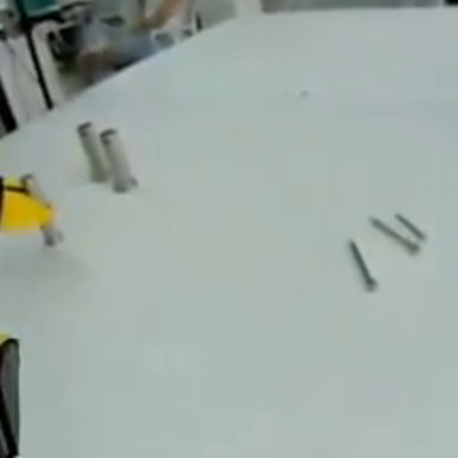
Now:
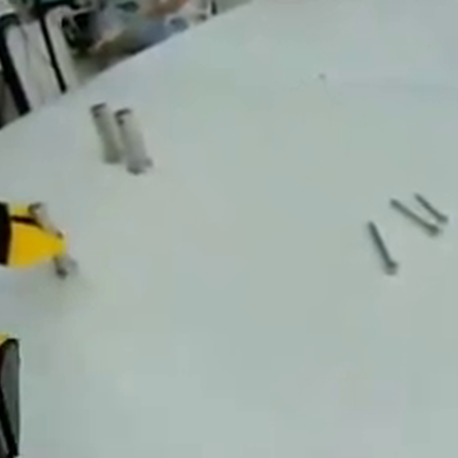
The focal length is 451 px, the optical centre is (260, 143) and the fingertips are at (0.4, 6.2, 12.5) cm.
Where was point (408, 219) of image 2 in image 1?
[389, 238]
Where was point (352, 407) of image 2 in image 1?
[338, 419]
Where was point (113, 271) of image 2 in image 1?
[102, 285]
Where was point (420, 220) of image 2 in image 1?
[401, 238]
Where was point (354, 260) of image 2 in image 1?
[337, 277]
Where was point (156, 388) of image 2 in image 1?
[146, 398]
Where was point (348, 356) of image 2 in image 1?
[332, 370]
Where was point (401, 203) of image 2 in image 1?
[382, 222]
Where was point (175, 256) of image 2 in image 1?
[162, 273]
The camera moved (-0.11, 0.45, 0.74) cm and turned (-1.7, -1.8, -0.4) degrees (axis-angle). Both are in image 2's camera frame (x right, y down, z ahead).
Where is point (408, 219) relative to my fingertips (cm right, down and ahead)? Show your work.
Same point in image 1: (389, 238)
Lens distortion: small
Without the rotation = (389, 238) rotated by (1.7, 1.8, 0.4) degrees = (403, 226)
Shift in y = 226 - 219 = 7 px, too small to triangulate
Depth by eye ~ 30.9 cm
Right of the camera ~ 10.6 cm
Down from the camera ~ 5.5 cm
Offset = (right, down, depth) - fingertips = (10.6, 5.5, 30.9) - (0.4, 6.2, 12.5) = (10.2, -0.7, 18.4) cm
Between the fingers? no
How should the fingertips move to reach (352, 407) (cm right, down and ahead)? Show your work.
Same point in image 1: (338, 419)
Lens distortion: too large to triangulate
Depth by eye ~ 19.0 cm
Right of the camera ~ 4.5 cm
Down from the camera ~ 12.9 cm
Offset = (right, down, depth) - fingertips = (4.5, 12.9, 19.0) - (0.4, 6.2, 12.5) = (4.1, 6.7, 6.5) cm
Between the fingers? no
